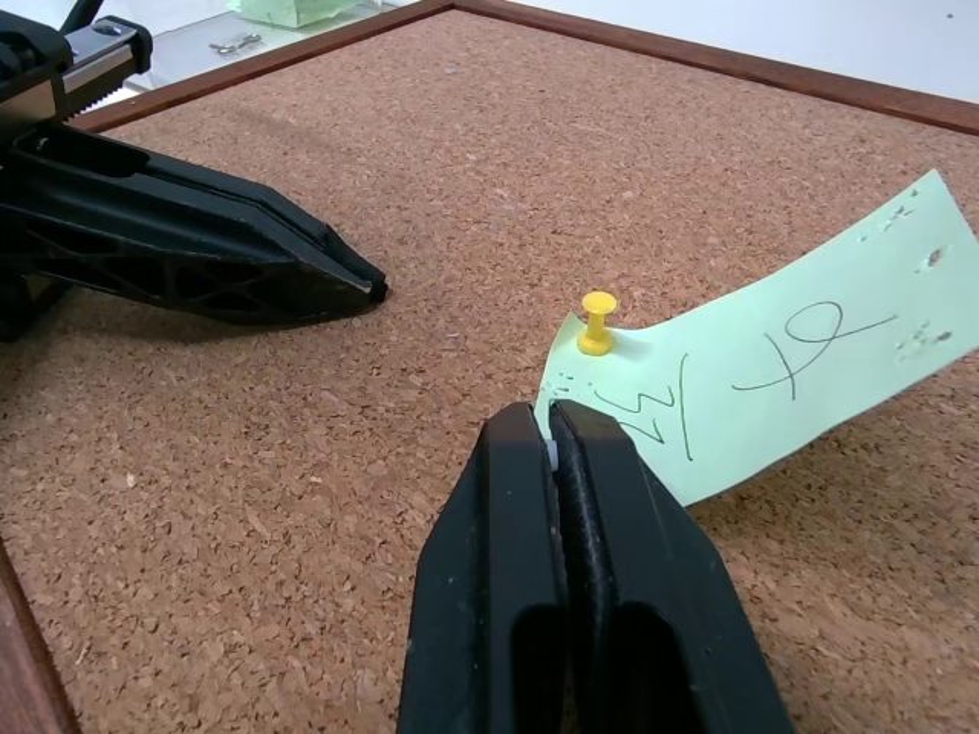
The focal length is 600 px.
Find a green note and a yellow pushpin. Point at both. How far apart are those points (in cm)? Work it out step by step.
Green note: pixel (722, 389), depth ≈ 10.6 cm
Yellow pushpin: pixel (597, 340), depth ≈ 12.4 cm
Gap across the image ≈ 2.1 cm
Depth gap = 12.4 - 10.6 = 1.8 cm
Straight-line distance = √(gap across the image² + depth gap²) = √(2.1² + 1.8²) = 2.8 cm
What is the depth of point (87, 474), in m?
0.112
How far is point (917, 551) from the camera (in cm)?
9.1
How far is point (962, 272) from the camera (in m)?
0.083
